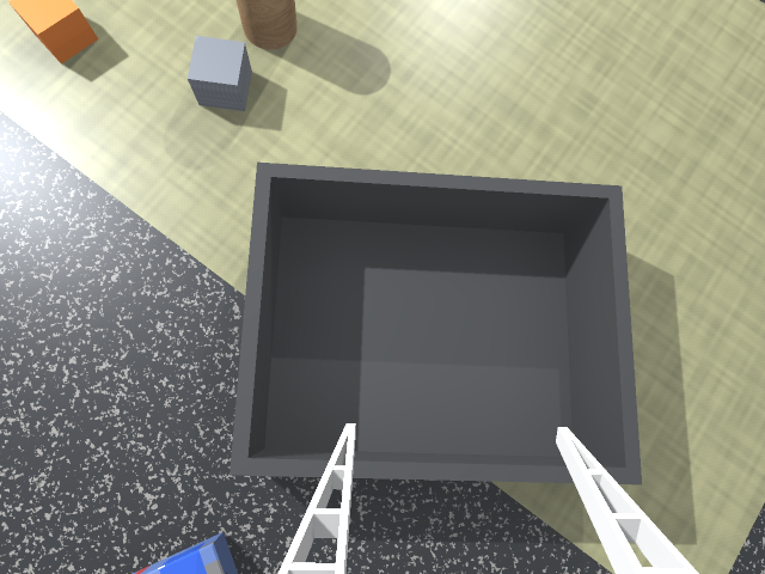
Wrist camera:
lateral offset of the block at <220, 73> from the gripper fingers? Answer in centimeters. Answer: left by 10.4 centimeters
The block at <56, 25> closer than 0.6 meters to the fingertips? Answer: yep
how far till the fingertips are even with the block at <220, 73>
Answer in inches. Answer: 6.7 inches
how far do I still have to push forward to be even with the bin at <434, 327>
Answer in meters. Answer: 0.128 meters
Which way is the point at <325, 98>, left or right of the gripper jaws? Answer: left
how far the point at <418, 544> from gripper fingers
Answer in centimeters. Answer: 13.7 centimeters
